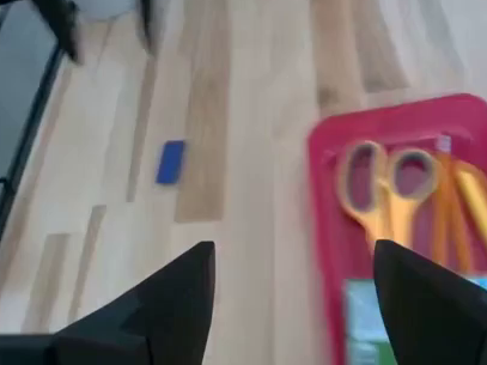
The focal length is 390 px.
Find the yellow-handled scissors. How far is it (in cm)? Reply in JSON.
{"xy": [384, 217], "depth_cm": 29.5}
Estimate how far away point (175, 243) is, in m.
0.338
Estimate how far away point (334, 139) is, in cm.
32.9
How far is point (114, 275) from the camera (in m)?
0.337
